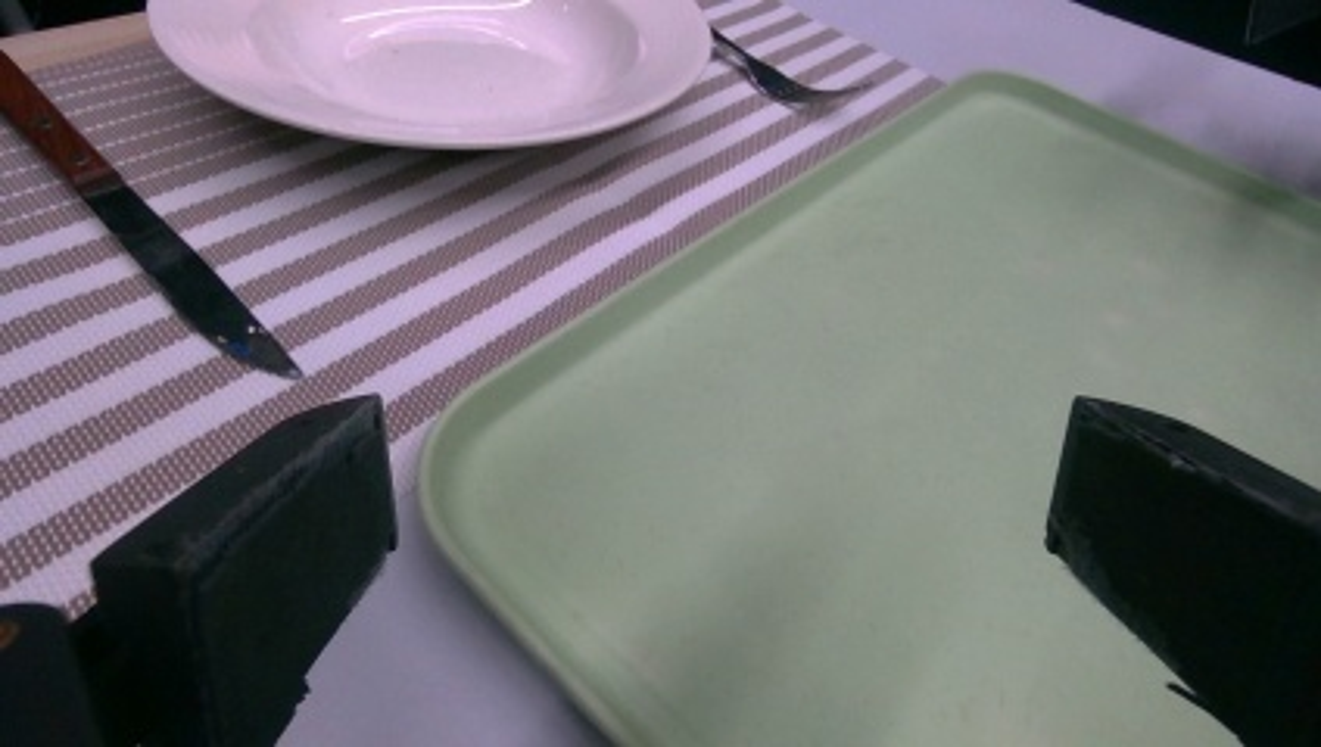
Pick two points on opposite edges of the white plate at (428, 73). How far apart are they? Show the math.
Real size ≈ 17.0 cm
Opposite edges: (191, 74), (696, 74)
Size in pixels = 696 - 191 = 505 px
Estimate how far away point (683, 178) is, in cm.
27.1
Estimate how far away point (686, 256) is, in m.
0.22
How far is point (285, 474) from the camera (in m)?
0.07
